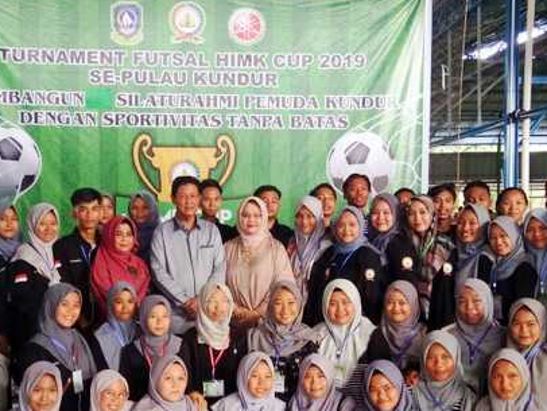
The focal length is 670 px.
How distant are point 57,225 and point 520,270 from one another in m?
2.54

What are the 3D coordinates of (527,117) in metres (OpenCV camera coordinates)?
(2.43, -0.83, 6.64)

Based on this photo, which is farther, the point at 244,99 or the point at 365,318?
the point at 244,99

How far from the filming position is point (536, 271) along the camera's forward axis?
3.57 meters

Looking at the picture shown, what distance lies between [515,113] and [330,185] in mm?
2877

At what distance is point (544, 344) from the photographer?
3.13 meters

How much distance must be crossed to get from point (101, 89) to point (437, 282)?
276 centimetres

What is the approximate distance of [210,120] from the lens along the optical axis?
4988 mm

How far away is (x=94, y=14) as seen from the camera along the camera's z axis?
486 centimetres

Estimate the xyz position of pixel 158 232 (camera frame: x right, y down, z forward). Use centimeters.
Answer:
(-68, 16, 386)

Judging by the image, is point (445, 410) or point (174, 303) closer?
point (445, 410)

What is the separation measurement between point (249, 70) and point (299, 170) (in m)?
0.82

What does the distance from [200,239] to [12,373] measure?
1255 millimetres

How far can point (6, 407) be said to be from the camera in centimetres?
309

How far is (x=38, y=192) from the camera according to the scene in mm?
4808

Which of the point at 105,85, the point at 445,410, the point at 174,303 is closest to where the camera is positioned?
the point at 445,410

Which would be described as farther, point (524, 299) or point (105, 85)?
point (105, 85)

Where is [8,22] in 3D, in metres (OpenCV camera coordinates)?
(-1.91, -1.32, 4.79)

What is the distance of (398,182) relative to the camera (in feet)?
16.5

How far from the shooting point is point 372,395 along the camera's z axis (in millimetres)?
2941

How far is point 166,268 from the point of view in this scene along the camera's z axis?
378 centimetres

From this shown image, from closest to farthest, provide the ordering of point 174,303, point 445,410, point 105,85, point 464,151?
point 445,410
point 174,303
point 105,85
point 464,151

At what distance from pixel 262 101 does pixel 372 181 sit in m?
1.01
